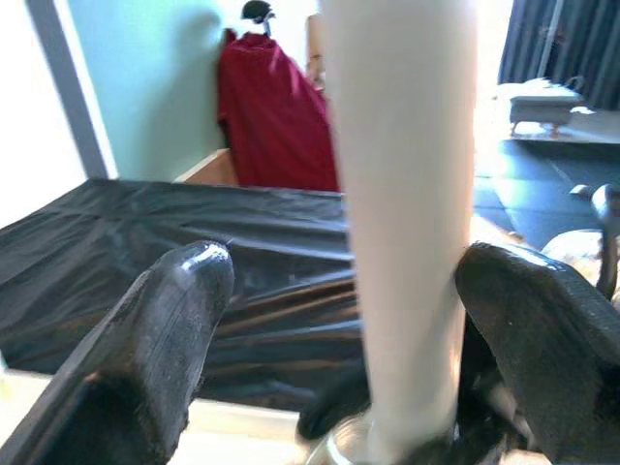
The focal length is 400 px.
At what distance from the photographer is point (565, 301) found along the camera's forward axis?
0.07m

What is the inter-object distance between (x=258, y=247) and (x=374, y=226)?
0.50 metres

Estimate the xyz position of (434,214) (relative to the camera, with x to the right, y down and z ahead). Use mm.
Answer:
(27, -4, 89)

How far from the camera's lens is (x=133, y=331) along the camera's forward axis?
62mm

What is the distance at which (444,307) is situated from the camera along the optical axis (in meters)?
0.10

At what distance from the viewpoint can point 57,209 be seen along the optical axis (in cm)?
75.6

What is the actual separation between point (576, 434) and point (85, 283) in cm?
58.8

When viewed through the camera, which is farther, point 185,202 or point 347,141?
point 185,202

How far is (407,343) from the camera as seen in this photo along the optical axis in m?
0.10

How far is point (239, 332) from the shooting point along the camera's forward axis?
41.7 centimetres

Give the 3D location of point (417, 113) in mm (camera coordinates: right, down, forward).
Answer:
(21, -24, 79)

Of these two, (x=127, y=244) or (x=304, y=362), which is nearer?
(x=304, y=362)

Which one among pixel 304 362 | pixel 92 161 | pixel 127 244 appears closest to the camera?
pixel 304 362

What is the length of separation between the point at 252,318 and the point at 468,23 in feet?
1.31

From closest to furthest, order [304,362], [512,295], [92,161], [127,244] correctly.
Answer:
[512,295] < [304,362] < [127,244] < [92,161]

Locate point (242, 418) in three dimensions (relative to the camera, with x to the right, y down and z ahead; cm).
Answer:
(-5.7, 14.6, 30.3)

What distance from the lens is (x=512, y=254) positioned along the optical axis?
8.1cm

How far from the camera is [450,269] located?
9.4cm

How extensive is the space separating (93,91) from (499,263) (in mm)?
1016

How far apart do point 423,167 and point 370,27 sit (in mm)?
30

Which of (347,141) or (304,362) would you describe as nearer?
(347,141)

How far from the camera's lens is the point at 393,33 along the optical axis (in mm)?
72

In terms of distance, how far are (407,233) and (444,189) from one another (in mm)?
13
